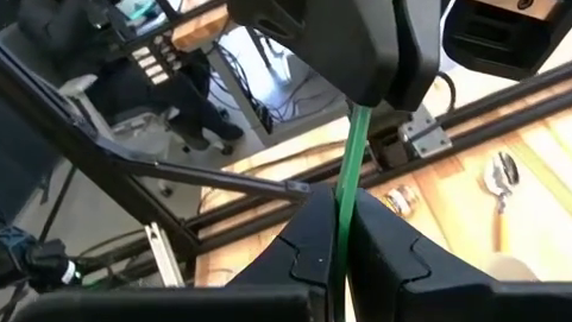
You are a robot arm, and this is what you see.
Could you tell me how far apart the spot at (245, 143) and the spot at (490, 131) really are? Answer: approximately 1676 millimetres
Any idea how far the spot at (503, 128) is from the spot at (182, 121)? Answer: approximately 1748 millimetres
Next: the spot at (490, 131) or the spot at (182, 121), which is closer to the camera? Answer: the spot at (490, 131)
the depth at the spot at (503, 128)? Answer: approximately 551 millimetres
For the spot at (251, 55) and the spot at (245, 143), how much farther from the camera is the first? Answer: approximately 360 millimetres
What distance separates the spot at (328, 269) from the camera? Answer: approximately 65 millimetres
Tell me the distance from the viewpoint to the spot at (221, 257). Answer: approximately 632 millimetres
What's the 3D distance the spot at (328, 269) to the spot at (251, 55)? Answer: approximately 2551 millimetres
